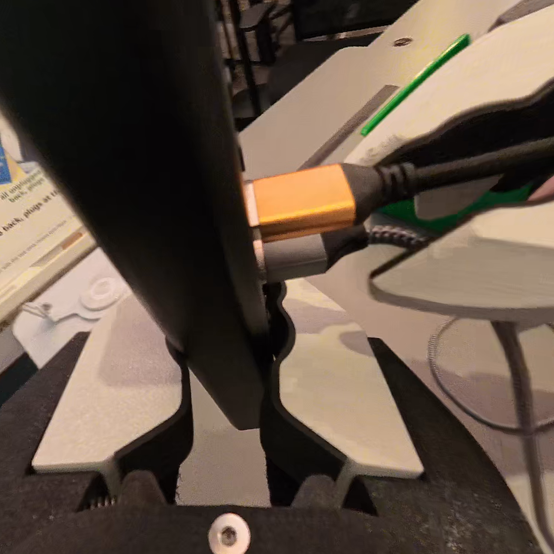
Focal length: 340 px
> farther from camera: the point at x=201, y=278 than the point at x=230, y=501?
No
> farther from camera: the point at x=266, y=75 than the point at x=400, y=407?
Yes
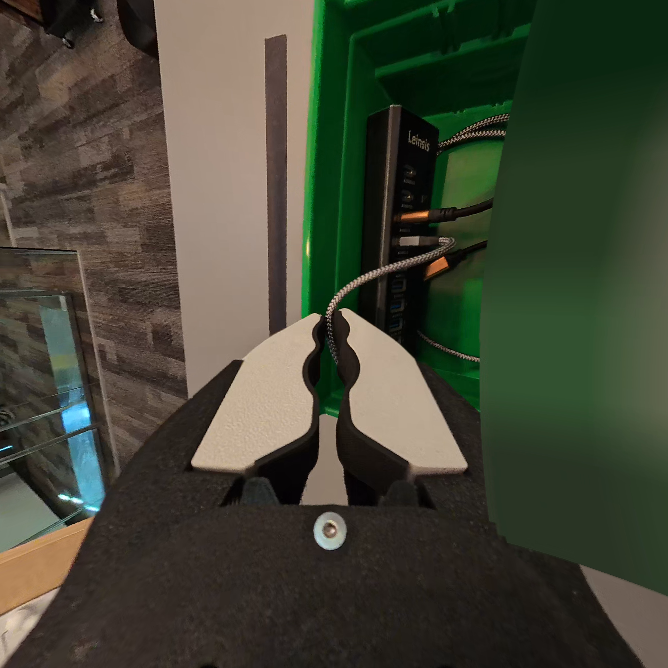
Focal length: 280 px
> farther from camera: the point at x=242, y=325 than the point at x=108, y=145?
No
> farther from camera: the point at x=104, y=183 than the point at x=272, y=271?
Yes
